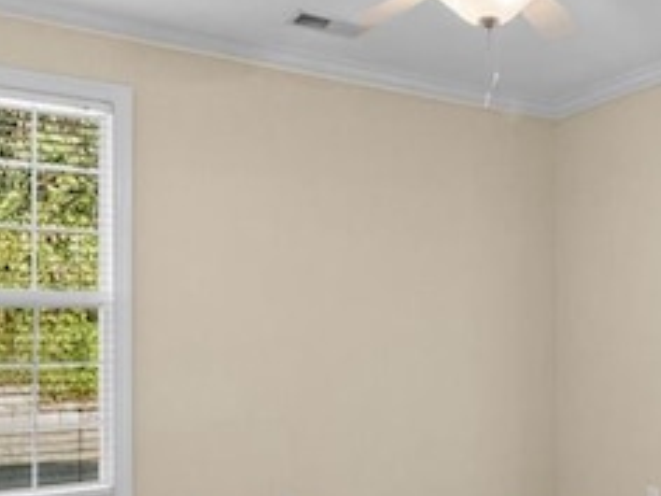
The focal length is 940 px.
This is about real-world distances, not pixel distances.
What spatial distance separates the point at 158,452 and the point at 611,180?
2.73 metres

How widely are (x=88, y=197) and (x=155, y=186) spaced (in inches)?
11.1

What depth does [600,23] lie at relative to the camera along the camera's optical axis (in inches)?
163

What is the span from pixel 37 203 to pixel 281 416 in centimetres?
143

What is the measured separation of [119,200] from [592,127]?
8.40 ft

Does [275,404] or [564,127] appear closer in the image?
[275,404]

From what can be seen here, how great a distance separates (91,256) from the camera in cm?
436

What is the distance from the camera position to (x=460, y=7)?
282cm

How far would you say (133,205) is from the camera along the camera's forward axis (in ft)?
14.4

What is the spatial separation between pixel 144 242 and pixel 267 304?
0.64m

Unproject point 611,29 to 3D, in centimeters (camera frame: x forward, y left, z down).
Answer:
(420, -127, -98)

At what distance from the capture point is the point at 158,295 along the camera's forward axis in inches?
174

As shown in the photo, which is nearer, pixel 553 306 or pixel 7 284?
pixel 7 284

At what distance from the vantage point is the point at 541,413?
17.6 feet

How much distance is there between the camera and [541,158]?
550 centimetres

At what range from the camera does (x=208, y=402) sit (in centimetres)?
448

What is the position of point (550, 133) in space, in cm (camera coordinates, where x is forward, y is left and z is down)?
(555, -131, -68)

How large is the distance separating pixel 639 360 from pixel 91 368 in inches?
106

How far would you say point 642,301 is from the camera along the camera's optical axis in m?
4.77

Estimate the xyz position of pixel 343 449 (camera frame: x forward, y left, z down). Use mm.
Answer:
(4784, -70, 1033)
